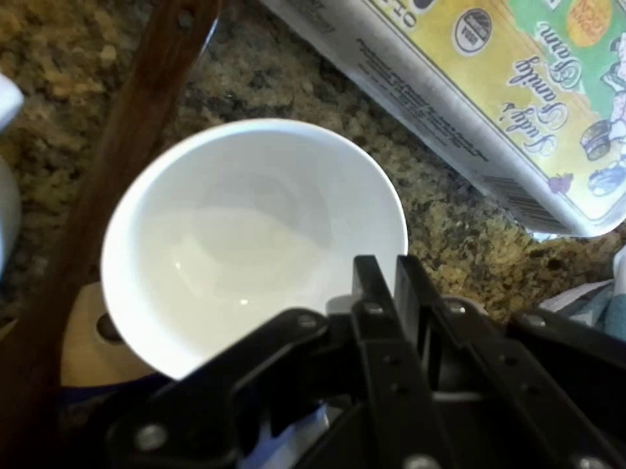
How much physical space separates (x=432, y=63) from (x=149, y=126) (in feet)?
0.394

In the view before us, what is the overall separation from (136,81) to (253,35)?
57 mm

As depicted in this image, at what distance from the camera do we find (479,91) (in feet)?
0.630

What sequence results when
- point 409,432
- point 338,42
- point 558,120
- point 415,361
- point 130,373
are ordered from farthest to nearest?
1. point 130,373
2. point 558,120
3. point 338,42
4. point 415,361
5. point 409,432

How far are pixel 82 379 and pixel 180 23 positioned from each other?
0.596ft

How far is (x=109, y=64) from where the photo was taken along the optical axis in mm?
202

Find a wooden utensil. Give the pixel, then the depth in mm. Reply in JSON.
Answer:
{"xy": [107, 157], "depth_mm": 208}

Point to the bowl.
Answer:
[244,214]

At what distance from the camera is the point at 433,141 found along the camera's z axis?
0.227 m

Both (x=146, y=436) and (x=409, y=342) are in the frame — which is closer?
(x=146, y=436)

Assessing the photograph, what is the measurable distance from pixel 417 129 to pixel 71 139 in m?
0.156

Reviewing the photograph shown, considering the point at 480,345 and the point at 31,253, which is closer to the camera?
the point at 480,345

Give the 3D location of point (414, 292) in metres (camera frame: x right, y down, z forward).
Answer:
(0.030, 0.017, 0.144)

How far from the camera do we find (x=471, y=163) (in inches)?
9.06

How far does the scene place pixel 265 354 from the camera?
0.106 metres

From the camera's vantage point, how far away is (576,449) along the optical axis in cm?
7.3

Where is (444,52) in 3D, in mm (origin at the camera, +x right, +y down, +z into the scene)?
(49, -68, 180)

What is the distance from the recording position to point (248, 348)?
10.8cm

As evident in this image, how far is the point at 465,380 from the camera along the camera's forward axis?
0.349 ft
